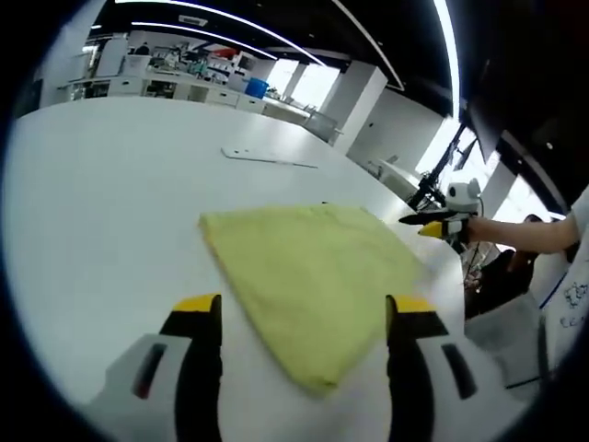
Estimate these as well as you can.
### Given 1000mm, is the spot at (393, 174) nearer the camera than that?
No.

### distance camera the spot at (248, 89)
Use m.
Approximately 2.188m.

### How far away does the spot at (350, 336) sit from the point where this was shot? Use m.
Approximately 0.161m.

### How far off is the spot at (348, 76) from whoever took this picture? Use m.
It's roughly 3.813m from the lens.

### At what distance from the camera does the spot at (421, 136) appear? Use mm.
I'd estimate 4013mm.

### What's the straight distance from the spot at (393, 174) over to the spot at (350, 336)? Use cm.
~237.4cm

